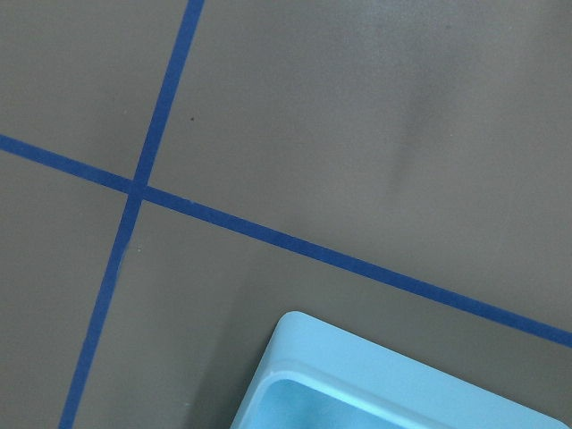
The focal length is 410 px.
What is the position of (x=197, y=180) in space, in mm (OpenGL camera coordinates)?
(-63, 23, -296)

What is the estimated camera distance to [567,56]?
0.905 feet

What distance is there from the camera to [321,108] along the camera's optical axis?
0.939 ft

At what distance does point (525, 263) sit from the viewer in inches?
11.55

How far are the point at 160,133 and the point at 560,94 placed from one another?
0.911 ft

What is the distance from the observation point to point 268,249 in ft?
0.986

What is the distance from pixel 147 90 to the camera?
290 mm

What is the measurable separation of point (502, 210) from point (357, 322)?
130 mm

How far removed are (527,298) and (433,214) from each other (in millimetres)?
93

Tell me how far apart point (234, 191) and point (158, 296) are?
9.8cm

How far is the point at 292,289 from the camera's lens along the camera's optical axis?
0.303 m

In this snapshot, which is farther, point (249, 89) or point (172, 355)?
point (172, 355)

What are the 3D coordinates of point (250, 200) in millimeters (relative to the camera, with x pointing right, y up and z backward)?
(-25, 9, -296)

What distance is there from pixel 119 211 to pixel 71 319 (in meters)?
0.093

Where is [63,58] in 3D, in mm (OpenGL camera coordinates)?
(-157, 109, -290)

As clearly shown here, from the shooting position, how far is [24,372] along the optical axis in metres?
0.321

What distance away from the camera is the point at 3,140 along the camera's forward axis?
11.78 inches

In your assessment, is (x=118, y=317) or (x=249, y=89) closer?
(x=249, y=89)

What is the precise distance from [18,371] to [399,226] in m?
0.313

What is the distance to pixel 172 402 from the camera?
12.58 inches
